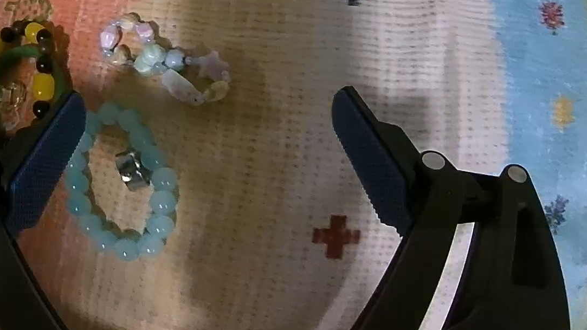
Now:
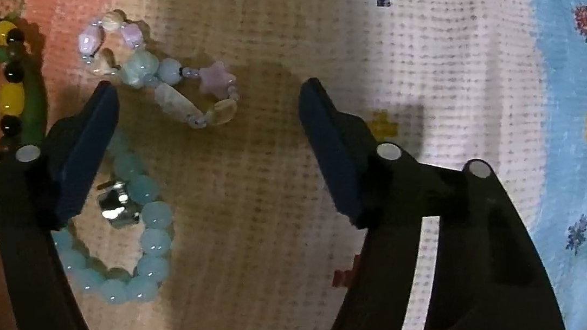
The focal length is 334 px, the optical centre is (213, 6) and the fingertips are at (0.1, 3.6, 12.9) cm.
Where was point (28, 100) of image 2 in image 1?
[57, 87]
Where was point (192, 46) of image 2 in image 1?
[193, 40]
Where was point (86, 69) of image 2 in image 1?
[107, 61]
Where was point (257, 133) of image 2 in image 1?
[246, 109]
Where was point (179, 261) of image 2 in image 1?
[182, 220]
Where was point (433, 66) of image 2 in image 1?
[396, 55]
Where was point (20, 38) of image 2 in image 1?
[49, 36]
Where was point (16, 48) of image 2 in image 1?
[46, 44]
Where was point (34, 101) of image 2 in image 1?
[61, 88]
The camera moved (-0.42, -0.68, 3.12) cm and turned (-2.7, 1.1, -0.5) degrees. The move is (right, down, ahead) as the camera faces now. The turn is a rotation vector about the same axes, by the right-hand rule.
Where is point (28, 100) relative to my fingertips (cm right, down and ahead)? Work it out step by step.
Same point in image 1: (57, 87)
Lens distortion: too large to triangulate
Depth ≈ 12.2 cm
Right of the camera ≈ -7.9 cm
Down from the camera ≈ 4.0 cm
Offset = (right, down, depth) − fingertips = (-7.9, 4.0, 12.2) − (0.1, 3.6, 12.9) = (-8.0, 0.4, -0.7) cm
Would the fingertips close on that exact spot? no
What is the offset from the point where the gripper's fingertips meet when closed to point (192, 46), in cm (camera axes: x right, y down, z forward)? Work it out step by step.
Same point in image 1: (193, 40)
Lens distortion: small
Without the rotation = (193, 40) rotated by (2.7, -1.1, 0.5) degrees = (186, 24)
Shift in y = 24 − 46 = -22 px
Pixels from centre = 24 − 6 = 18 px
Depth = (focal length × move down − pixels from centre × move ahead) / shift = (334 × (-0.68) − 18 × 3.12) / (-22) = (-227.12 − 56.16) / (-22) = -283.28 / (-22) = 12.9 cm
Right of the camera = (x − centre x) × depth / focal length = (192 − 213) × 12.9 / 334 = -0.8 cm
Down from the camera = (y − centre y) × depth / focal length = (46 − 6) × 12.9 / 334 = 1.5 cm
Offset = (right, down, depth) − fingertips = (-0.8, 1.5, 12.9) − (0.1, 3.6, 12.9) = (-0.9, -2.1, 0.0) cm
Would the fingertips close on that exact spot? no
